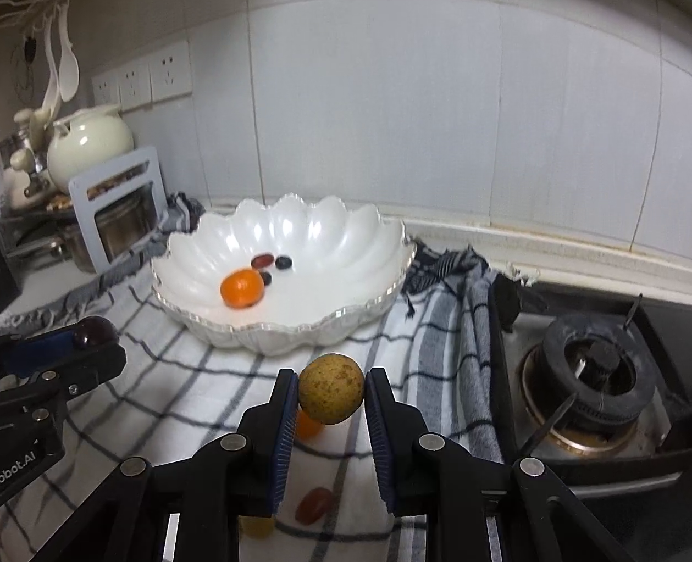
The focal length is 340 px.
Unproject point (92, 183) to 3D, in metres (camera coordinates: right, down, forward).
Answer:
(-0.345, -0.137, 0.355)

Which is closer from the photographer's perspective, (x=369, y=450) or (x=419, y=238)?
(x=369, y=450)

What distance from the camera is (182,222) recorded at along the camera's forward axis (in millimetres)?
493

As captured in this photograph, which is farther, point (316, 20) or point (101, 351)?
point (316, 20)

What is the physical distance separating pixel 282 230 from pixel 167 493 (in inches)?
16.63

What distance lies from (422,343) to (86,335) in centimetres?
26.3

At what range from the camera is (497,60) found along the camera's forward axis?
324mm

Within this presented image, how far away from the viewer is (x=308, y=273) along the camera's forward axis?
1.366 ft

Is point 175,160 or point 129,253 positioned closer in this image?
point 129,253

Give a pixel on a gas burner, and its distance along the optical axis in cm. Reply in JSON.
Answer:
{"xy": [596, 376], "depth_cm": 21.4}

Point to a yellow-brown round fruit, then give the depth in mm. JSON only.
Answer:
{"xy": [331, 388], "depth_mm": 115}

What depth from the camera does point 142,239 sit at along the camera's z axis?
479 millimetres

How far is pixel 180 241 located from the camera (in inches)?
14.95

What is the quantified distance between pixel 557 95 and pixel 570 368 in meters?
0.336

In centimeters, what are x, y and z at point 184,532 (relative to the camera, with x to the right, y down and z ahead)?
(-3.0, 4.7, 4.5)

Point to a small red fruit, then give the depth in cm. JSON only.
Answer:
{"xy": [314, 504], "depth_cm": 17.9}

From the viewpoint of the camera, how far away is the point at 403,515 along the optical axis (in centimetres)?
6.6

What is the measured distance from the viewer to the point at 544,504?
0.051 metres

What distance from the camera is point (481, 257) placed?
375mm

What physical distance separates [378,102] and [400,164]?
0.295 feet
